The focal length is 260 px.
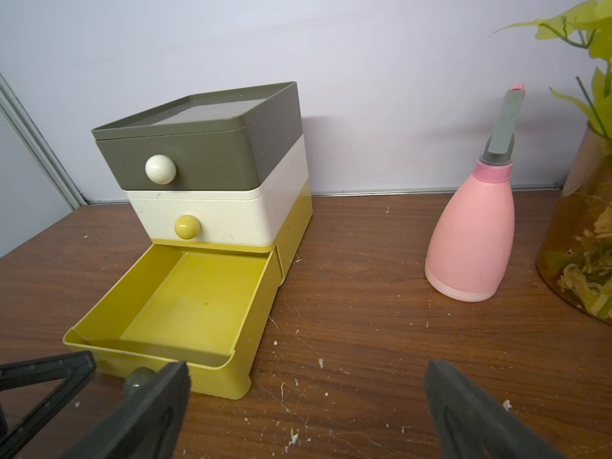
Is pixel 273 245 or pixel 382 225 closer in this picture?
pixel 273 245

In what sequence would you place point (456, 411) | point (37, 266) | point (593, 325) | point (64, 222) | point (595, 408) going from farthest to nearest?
point (64, 222), point (37, 266), point (593, 325), point (595, 408), point (456, 411)

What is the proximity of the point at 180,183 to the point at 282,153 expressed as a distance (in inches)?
5.34

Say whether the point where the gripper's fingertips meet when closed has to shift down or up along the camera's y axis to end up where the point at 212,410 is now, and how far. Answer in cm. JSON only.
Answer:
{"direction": "down", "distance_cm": 11.9}

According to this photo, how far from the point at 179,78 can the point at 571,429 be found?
0.692 m

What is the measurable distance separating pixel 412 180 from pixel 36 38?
0.799 metres

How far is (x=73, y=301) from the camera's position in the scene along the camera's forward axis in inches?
16.67

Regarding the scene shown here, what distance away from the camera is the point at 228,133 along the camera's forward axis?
25.0cm

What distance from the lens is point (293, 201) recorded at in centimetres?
40.1

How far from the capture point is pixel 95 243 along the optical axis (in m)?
0.558

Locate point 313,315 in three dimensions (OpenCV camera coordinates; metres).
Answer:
(0.010, 0.103, 0.330)

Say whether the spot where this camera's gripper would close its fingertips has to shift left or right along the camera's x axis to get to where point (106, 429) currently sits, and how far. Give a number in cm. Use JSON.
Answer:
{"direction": "left", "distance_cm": 5.0}

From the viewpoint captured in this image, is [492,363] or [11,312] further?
[11,312]

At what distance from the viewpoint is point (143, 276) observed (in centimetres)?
36.5

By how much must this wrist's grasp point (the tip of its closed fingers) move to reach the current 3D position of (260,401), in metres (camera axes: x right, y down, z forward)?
(-0.044, 0.110, 0.161)

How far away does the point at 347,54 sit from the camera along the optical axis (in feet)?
1.436

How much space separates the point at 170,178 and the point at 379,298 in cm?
28.7

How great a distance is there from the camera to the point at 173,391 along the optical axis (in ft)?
0.266

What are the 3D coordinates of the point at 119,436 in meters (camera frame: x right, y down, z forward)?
(-0.046, 0.047, 0.061)

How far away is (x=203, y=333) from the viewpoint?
0.326 m

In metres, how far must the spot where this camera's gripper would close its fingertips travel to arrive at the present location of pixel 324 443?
0.177

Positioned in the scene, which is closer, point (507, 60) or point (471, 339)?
point (471, 339)

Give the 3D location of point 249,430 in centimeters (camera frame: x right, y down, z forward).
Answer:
(-5.3, 17.5, 23.7)

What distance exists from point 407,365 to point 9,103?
0.934m

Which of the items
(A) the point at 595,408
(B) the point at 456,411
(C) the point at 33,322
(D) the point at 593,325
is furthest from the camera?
(C) the point at 33,322

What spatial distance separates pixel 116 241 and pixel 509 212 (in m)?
0.694

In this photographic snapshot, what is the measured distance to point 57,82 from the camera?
1.772 ft
